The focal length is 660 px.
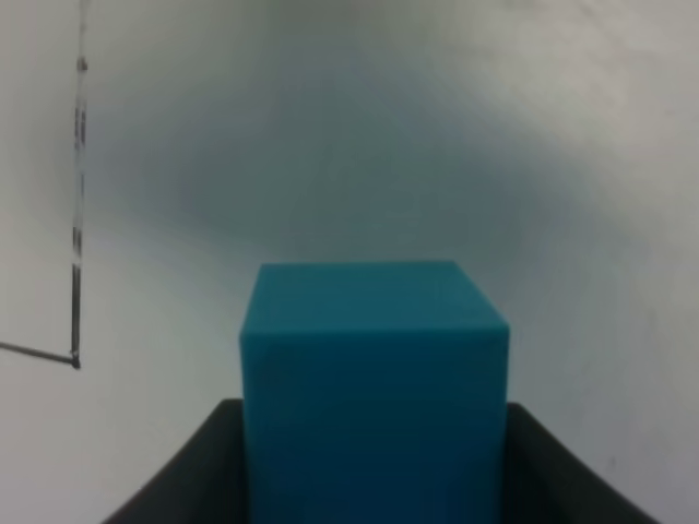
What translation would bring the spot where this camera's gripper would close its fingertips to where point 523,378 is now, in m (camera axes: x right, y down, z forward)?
(0.050, 0.005, 0.086)

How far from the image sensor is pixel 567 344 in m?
0.203

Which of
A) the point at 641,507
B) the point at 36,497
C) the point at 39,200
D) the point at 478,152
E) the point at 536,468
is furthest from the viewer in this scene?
the point at 36,497

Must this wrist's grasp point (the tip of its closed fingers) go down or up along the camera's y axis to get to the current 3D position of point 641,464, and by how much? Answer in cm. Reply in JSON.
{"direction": "down", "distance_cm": 3.4}

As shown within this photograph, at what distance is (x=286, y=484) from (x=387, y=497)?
0.016 meters

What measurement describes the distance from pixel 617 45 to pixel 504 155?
3.8 centimetres

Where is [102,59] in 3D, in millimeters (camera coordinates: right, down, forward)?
(-70, -57, 185)

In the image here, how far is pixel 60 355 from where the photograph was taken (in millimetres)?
228

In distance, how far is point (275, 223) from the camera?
7.80 inches

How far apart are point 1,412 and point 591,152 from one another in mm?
218

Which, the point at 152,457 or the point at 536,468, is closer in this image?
the point at 536,468

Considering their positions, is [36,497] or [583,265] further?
[36,497]

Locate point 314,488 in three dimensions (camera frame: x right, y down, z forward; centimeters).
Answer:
(-0.6, 3.4, 10.1)

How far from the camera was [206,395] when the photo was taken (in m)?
0.227

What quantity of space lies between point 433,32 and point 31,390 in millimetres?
181

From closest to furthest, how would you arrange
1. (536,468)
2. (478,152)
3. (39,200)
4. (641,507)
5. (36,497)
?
(536,468) < (478,152) < (39,200) < (641,507) < (36,497)

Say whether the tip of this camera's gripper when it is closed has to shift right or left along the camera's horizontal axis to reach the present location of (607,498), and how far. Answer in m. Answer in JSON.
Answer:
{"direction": "right", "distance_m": 0.028}

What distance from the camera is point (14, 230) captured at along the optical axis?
0.210m

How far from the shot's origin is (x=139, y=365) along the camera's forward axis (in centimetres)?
22.6

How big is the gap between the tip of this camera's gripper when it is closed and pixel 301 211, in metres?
0.088

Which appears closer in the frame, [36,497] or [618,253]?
[618,253]

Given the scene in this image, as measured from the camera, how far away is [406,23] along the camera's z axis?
171 millimetres

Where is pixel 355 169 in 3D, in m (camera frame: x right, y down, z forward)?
(0.000, -0.028, 0.188)

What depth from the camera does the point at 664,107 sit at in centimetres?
17.2

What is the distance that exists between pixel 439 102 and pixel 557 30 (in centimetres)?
3.4

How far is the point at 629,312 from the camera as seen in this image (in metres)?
0.196

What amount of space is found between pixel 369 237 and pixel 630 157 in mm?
74
